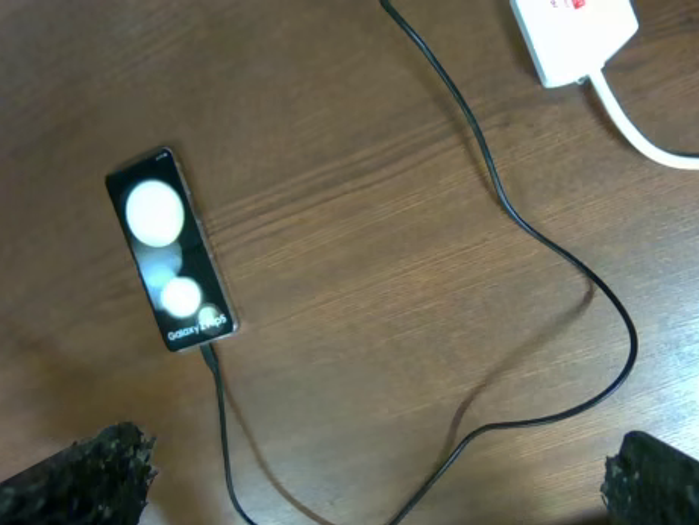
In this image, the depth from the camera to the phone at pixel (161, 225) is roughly 42.1 cm.
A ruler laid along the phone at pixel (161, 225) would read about 16.7 cm.
